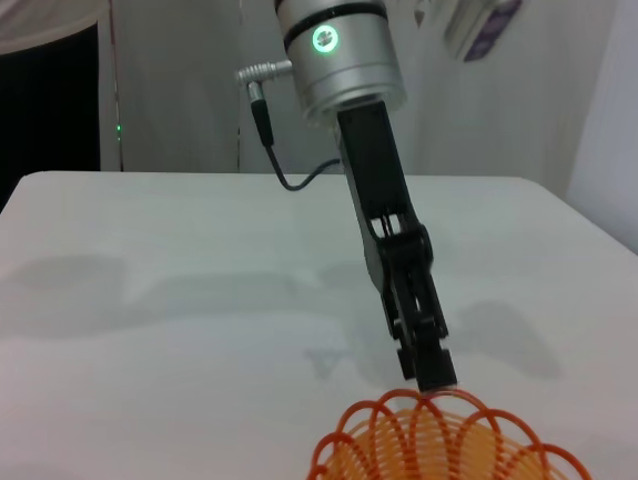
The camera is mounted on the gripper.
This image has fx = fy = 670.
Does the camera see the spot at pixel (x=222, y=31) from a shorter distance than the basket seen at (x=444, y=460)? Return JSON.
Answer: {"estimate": false}
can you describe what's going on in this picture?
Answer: a silver robot arm with a black gripper reaches down over a white table toward an orange woven basket with a looped rim at the bottom of the view. a dark cable is plugged into the side of the arm. behind the table there's a plain greyish backdrop, with a dark area on the left.
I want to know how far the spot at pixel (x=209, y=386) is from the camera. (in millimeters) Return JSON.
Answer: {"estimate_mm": 427}
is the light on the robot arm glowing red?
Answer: no, it's green
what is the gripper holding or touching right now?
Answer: its black fingers are right at the looped rim of an orange woven basket and seem to be touching or gripping it.
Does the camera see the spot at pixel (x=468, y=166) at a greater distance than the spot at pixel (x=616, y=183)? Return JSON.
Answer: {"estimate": true}
